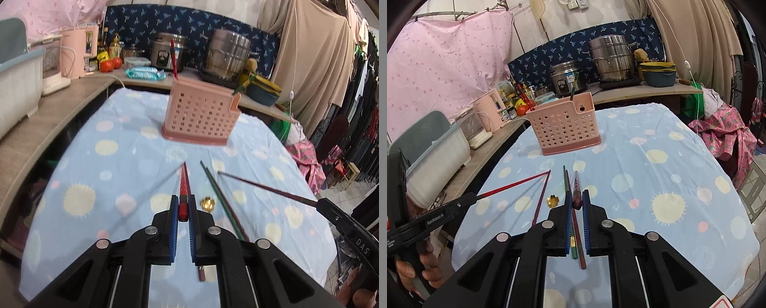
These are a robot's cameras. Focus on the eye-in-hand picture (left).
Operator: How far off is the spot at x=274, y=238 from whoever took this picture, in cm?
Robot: Roughly 24.6 centimeters from the viewpoint.
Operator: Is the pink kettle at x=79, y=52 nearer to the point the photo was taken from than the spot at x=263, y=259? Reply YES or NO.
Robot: NO.
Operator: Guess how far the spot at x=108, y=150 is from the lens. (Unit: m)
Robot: It's roughly 0.307 meters from the lens.
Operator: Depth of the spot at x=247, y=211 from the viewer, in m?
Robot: Roughly 0.285 meters.
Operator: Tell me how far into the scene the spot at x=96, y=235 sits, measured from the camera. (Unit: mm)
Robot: 178 millimeters.
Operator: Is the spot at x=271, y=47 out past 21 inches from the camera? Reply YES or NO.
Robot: YES.
